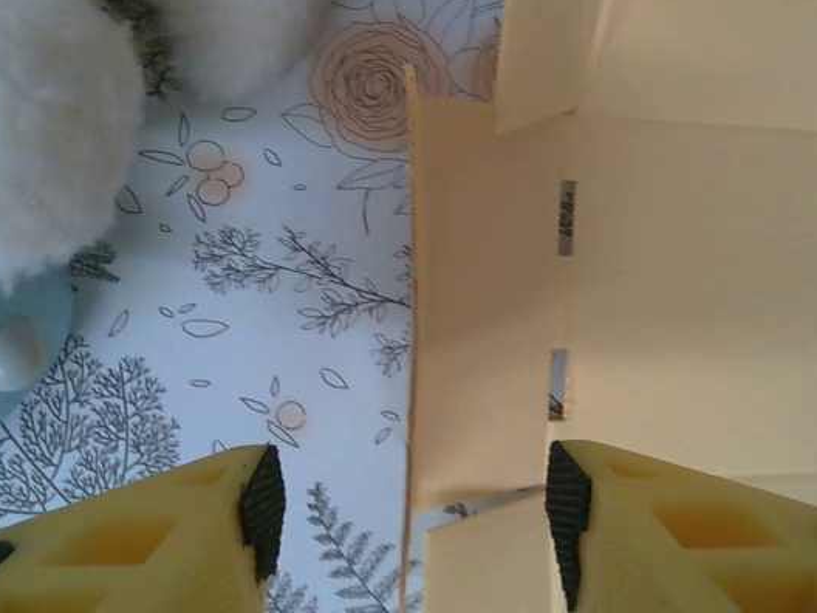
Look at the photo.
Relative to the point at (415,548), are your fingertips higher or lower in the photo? higher
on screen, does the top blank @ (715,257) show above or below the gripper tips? above
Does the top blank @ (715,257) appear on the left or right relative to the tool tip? right
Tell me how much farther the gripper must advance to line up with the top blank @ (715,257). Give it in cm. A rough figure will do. 9
